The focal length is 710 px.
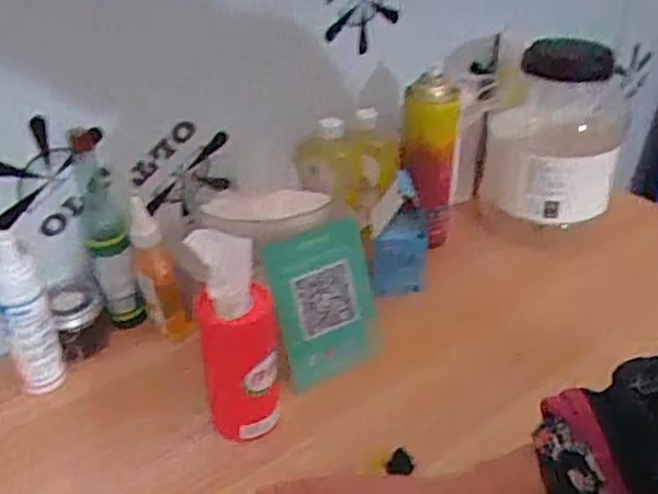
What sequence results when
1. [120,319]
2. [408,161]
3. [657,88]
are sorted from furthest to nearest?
[657,88] → [408,161] → [120,319]

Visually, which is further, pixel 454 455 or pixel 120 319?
pixel 120 319

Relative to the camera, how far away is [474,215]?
0.995m

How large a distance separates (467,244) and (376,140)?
0.179m

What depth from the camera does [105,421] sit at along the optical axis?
2.283 ft

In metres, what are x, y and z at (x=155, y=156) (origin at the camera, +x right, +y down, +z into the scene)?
(-0.197, -0.103, 0.793)

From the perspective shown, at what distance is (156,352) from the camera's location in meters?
0.782

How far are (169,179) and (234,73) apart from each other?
0.243m

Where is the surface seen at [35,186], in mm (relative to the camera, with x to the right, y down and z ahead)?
(-301, -62, 713)

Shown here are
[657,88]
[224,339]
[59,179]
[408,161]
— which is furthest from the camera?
[657,88]

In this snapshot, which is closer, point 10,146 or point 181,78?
point 10,146

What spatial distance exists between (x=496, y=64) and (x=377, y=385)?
613 mm

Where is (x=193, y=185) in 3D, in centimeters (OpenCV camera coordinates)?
(-16.3, -7.4, 84.3)

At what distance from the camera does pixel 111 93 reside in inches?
39.21

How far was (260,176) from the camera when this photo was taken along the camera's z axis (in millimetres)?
893

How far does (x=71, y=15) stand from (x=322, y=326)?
45.1cm

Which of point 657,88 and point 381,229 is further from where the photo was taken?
point 657,88

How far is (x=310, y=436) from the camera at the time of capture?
0.679 metres

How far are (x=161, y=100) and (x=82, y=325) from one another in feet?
1.529

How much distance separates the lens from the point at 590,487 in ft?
1.374

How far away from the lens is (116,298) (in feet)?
2.540

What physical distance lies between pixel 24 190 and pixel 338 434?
0.401m

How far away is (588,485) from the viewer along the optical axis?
0.418 meters
